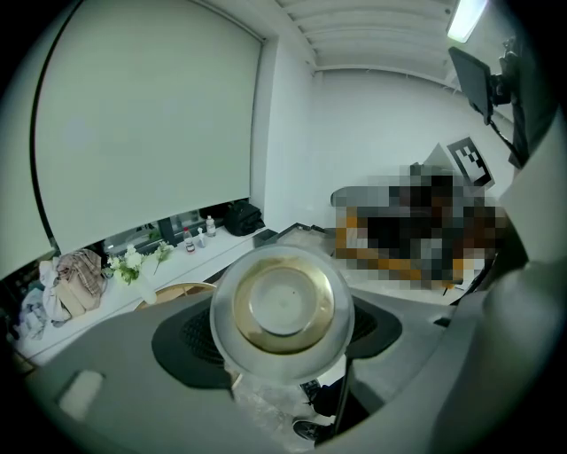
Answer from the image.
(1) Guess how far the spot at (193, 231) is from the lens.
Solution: 1179 millimetres
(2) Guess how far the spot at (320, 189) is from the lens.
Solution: 2147 millimetres
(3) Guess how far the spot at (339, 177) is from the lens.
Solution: 1947 millimetres
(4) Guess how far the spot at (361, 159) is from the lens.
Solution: 1711 millimetres
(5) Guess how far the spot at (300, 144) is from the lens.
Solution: 1751 millimetres
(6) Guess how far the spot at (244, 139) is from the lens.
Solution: 1202 millimetres
